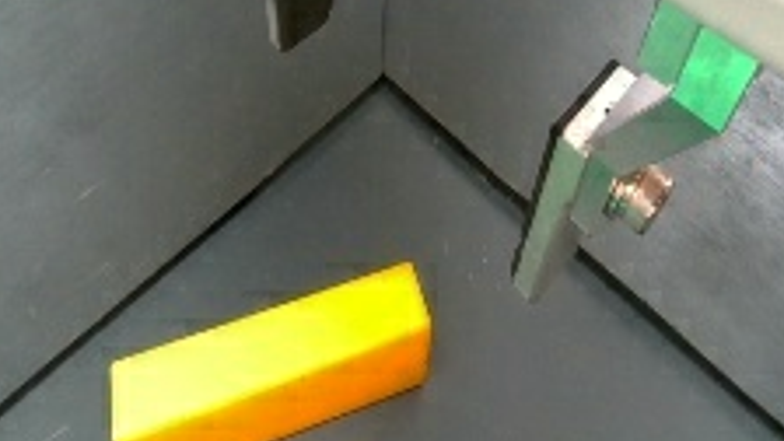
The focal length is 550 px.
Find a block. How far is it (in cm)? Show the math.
Position in the image: (190, 404)
Edge pixels: (114, 431), (428, 321)
Apparent span = √((428 - 114)² + (431 - 321)²) = 333 px
Real span ≈ 14.8 cm
Distance from the camera = focal length · real span / apparent span = 550 · 14.8 / 333 = 24.4 cm
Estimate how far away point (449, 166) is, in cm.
38.1
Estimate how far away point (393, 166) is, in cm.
38.0
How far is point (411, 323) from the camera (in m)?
0.267
